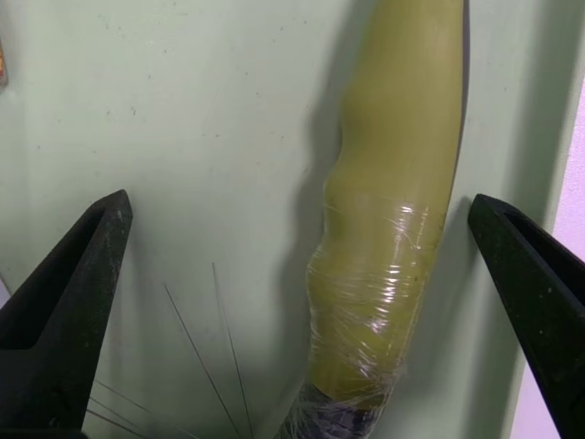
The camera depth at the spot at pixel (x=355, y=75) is 10.4 cm.
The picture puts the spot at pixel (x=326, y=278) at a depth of 10.6 cm.
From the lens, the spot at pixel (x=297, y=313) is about 13.4 cm away.
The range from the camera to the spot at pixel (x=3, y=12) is 11.4 cm.
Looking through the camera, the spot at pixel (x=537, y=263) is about 9.5 cm away.
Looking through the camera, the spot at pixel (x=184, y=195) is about 12.6 cm away.
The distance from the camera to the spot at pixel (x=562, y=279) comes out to 9.4 cm.
